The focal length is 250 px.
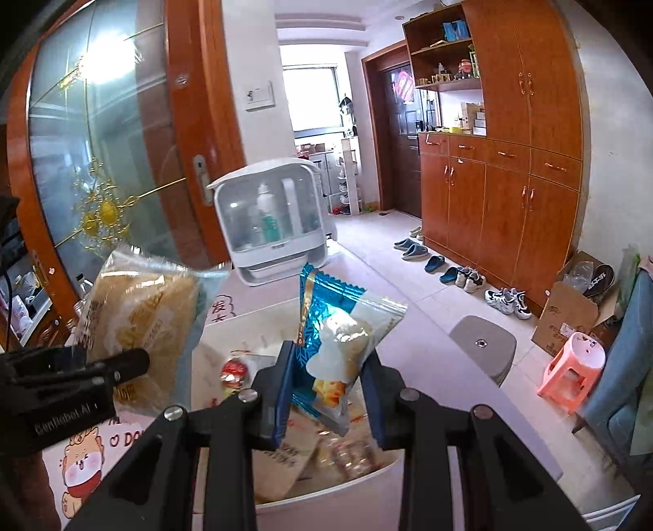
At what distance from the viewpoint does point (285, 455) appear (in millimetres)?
213

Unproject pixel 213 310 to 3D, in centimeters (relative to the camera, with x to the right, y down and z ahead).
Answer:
(-28.0, 10.8, 56.8)

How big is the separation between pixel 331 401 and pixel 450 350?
35.1cm

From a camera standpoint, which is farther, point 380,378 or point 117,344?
point 117,344

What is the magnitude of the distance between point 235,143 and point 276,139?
0.115 m

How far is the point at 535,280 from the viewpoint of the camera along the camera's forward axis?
45.48 inches

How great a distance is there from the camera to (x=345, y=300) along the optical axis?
9.6 cm

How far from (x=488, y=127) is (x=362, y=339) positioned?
1.700m

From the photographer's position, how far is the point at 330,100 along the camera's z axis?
2843mm

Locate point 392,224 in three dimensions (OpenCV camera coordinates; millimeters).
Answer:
(756, -476, 2772)

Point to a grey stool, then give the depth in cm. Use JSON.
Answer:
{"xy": [485, 348], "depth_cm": 67.5}

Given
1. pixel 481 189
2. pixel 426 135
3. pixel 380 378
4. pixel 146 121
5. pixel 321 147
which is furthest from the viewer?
pixel 321 147

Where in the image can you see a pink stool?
(572,373)

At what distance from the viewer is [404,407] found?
6.8 cm

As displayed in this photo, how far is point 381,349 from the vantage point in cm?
39.9

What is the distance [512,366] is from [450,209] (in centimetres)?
122.2

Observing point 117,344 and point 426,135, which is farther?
point 426,135

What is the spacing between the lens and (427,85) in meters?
1.471

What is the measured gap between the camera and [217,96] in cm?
52.9
